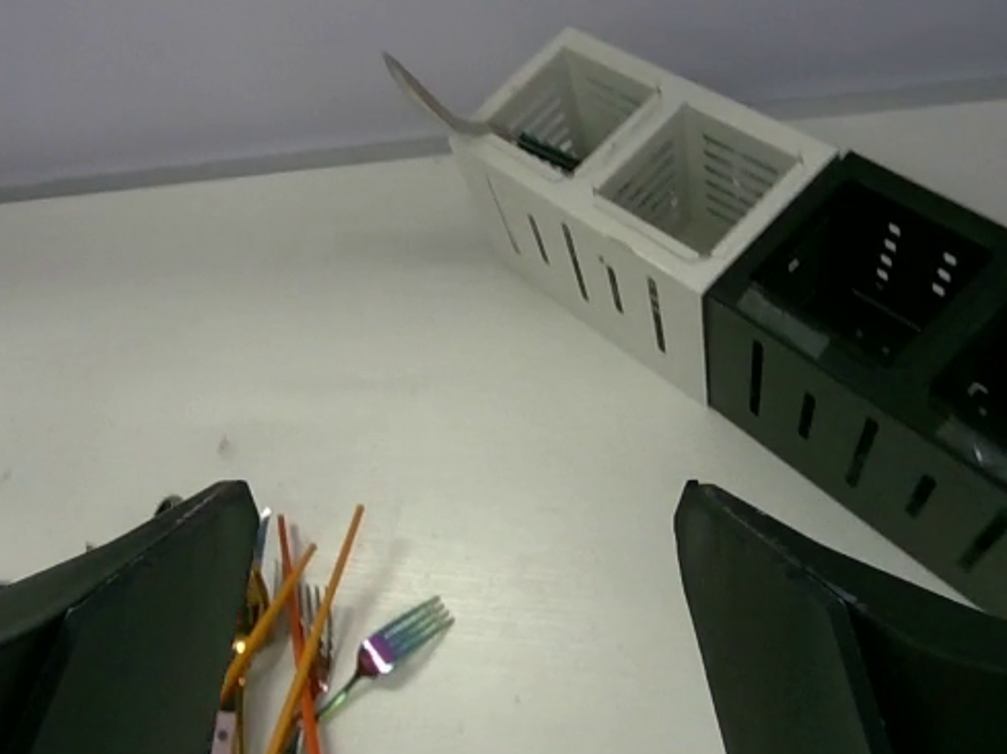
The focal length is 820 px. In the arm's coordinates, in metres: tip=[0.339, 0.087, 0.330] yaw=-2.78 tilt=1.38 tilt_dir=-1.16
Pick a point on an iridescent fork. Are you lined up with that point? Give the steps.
Iridescent fork: at (396, 637)
Where the gripper would land if lowered straight down: (632, 725)
Error right in the picture ≈ -0.129 m
Error up in the picture ≈ 0.051 m
Picture right, in the arm's axes = (cos(yaw), sin(yaw)) = (cos(-2.78), sin(-2.78)) = (-0.935, -0.354)
Picture up, in the arm's axes = (-sin(yaw), cos(yaw)) = (0.354, -0.935)
Move = error right · picture right + error up · picture up = -0.129 · (-0.935, -0.354) + 0.051 · (0.354, -0.935) = (0.139, -0.002) m
New position = tip + move = (0.339, 0.087) + (0.139, -0.002) = (0.478, 0.085) m
Length of the move = √(0.139² + (-0.002)²) = 0.139 m
Lined up (within 0.02 m)? 0.139 ≥ 0.02, so no
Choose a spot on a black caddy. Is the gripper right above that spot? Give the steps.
Black caddy: at (921, 380)
Where the gripper would land if lowered straight down: (632, 725)
Error right in the picture ≈ 0.144 m
Error up in the picture ≈ 0.113 m
Picture right, in the arm's axes = (cos(yaw), sin(yaw)) = (cos(-2.78), sin(-2.78)) = (-0.935, -0.354)
Picture up, in the arm's axes = (-sin(yaw), cos(yaw)) = (0.354, -0.935)
Move = error right · picture right + error up · picture up = 0.144 · (-0.935, -0.354) + 0.113 · (0.354, -0.935) = (-0.095, -0.157) m
New position = tip + move = (0.339, 0.087) + (-0.095, -0.157) = (0.244, -0.070) m
Length of the move = √((-0.095)² + (-0.157)²) = 0.184 m
Lined up (within 0.02 m)? 0.184 ≥ 0.02, so no
